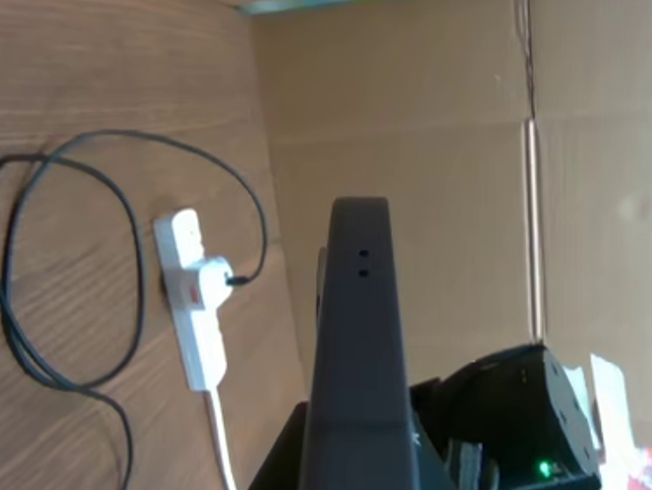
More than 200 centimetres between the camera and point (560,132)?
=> no
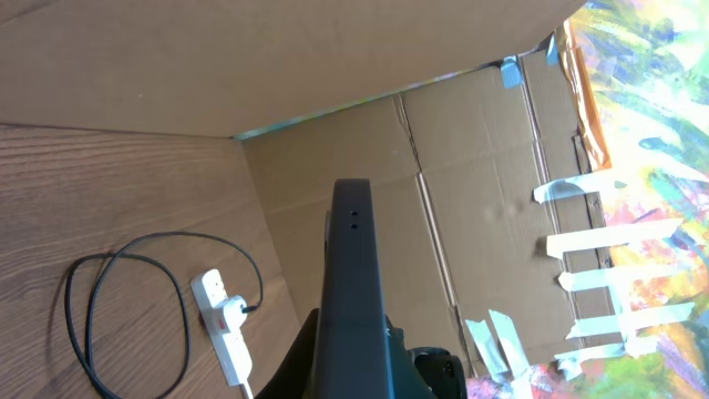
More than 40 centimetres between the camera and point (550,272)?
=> yes
